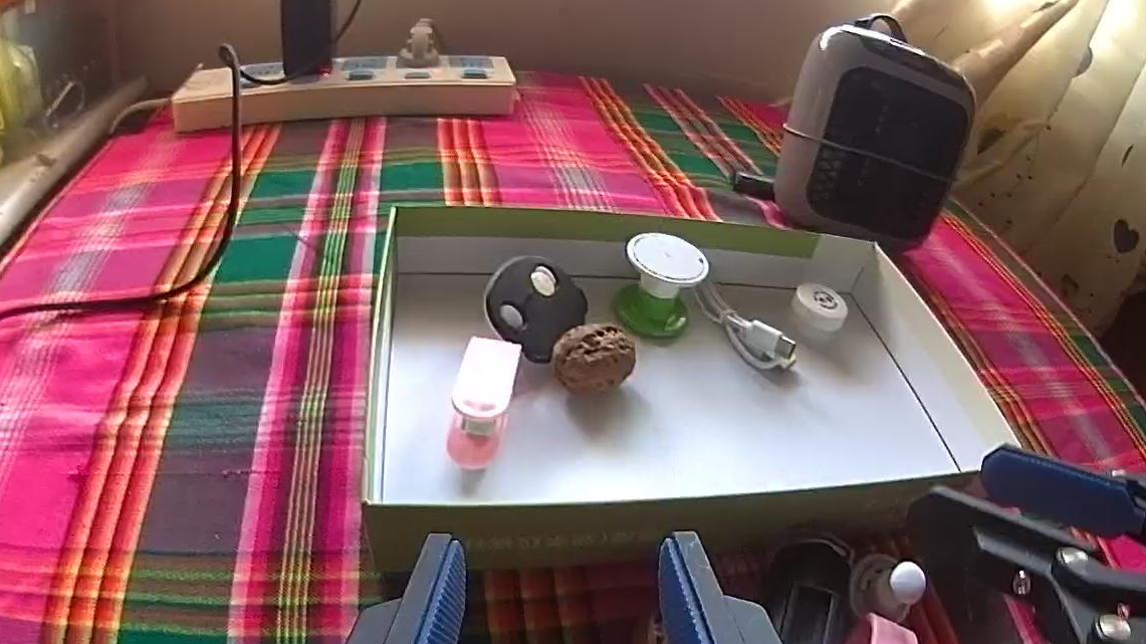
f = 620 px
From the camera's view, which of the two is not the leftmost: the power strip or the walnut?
the walnut
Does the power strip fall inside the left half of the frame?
yes
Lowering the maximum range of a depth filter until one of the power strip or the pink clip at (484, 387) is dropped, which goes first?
the power strip
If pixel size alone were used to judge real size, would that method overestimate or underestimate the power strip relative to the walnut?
underestimate
